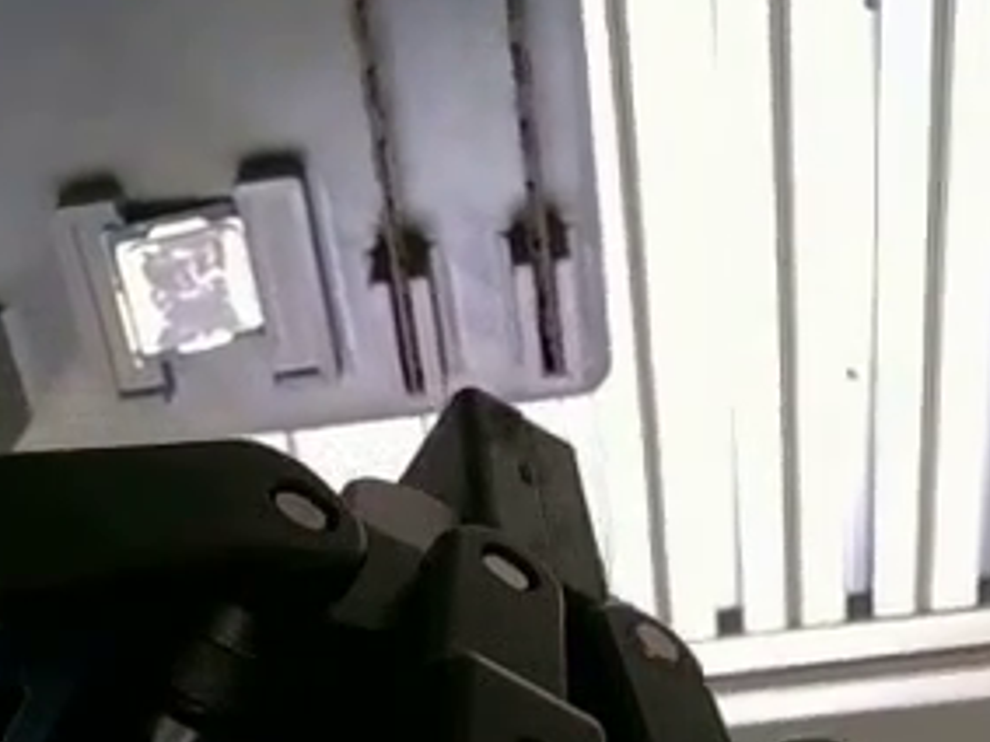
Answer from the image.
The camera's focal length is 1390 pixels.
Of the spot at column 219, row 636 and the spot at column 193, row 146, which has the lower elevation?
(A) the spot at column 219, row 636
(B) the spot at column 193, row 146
(B)
